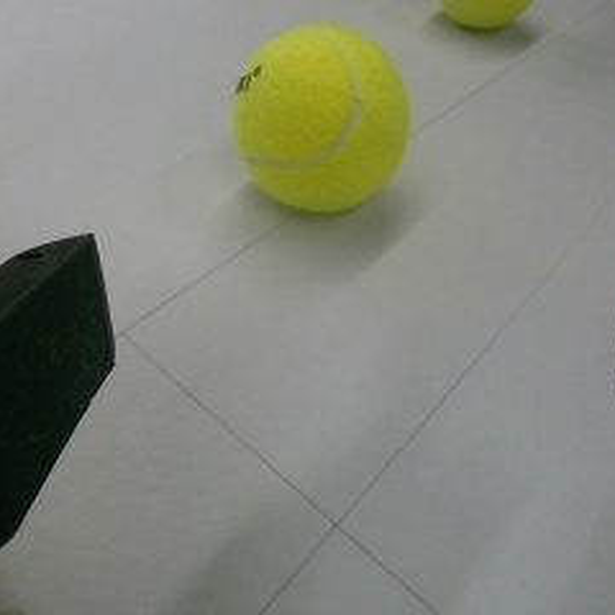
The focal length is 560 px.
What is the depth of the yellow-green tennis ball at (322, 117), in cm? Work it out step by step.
Actual size ≈ 6.1 cm
Endpoints: (234, 117), (408, 117)
Size in pixels = 408 - 234 = 174 px
Depth = focal length · actual size / size in pixels = 560 · 6.1 / 174 = 19.6 cm
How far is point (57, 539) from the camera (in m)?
0.134
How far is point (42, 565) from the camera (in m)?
0.129
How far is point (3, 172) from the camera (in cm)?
22.9
